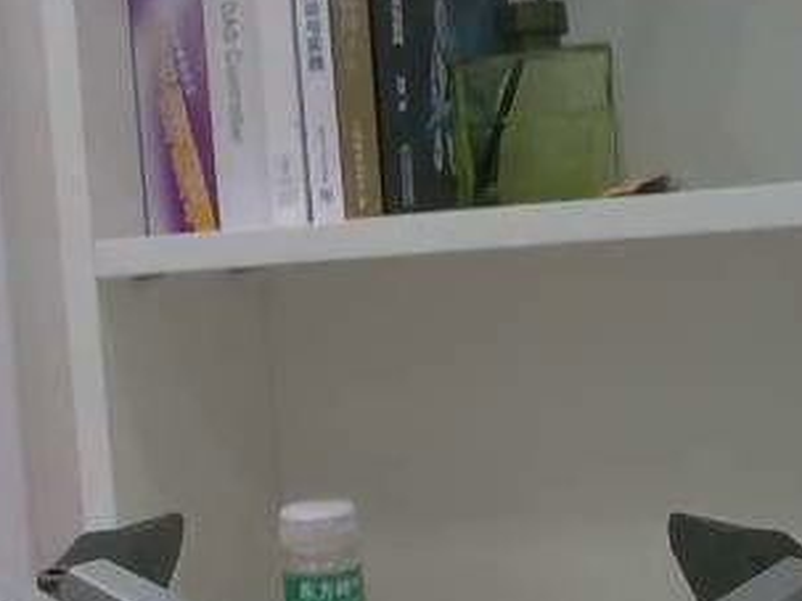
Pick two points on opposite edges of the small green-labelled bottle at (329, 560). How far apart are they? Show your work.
Actual size ~ 3.8 cm
Edge pixels: (283, 564), (360, 559)
Apparent size = sqrt((360 - 283)**2 + (564 - 559)**2) = 77 px
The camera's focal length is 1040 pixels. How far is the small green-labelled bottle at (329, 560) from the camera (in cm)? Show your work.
Distance from the camera = focal length * actual size / apparent size = 1040 * 3.8 / 77 = 51.3 cm
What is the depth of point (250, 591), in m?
0.68
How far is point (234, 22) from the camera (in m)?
0.55
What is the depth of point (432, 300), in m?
0.72
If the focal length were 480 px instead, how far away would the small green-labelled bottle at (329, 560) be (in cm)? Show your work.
Distance from the camera = focal length * actual size / apparent size = 480 * 3.8 / 77 = 23.7 cm
